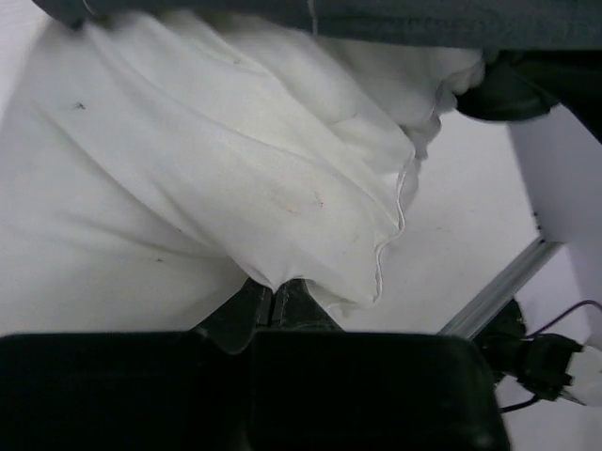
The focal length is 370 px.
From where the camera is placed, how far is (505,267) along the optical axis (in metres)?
0.639

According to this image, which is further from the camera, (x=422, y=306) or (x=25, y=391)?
(x=422, y=306)

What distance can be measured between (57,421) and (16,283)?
0.357m

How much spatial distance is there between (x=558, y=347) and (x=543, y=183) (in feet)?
1.039

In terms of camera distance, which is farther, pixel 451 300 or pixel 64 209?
pixel 451 300

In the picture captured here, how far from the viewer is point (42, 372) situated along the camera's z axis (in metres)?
0.032

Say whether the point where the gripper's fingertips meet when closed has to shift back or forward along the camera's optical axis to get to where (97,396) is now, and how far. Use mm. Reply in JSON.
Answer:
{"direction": "back", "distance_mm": 118}

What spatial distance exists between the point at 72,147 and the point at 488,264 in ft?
2.006

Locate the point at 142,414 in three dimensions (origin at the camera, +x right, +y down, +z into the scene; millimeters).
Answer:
(-13, 16, 30)

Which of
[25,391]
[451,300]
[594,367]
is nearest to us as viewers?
[25,391]

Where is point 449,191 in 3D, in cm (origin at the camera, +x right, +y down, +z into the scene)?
(23.8, -5.7, 56.5)

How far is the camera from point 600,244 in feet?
2.173

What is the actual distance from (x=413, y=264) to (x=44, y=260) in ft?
1.465

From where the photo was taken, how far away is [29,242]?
0.315 metres

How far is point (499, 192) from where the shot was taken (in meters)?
0.625

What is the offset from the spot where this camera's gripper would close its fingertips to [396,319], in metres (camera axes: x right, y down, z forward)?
(0.149, 0.113, 0.369)

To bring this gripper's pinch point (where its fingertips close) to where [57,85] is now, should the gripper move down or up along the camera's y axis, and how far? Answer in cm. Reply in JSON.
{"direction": "up", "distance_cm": 13.1}

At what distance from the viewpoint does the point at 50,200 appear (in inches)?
12.29

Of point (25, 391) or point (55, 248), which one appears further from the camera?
point (55, 248)

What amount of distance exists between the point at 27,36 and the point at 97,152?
113 mm

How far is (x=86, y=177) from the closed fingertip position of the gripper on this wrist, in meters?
0.237

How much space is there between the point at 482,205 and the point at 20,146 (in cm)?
61.7

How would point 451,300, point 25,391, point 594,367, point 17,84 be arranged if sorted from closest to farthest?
point 25,391 < point 17,84 < point 594,367 < point 451,300

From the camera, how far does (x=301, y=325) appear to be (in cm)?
8.4

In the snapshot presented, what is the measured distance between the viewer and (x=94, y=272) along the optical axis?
1.111 feet

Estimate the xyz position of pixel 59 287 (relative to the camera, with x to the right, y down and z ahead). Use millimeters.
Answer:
(-213, 53, 329)

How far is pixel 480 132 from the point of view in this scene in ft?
1.958
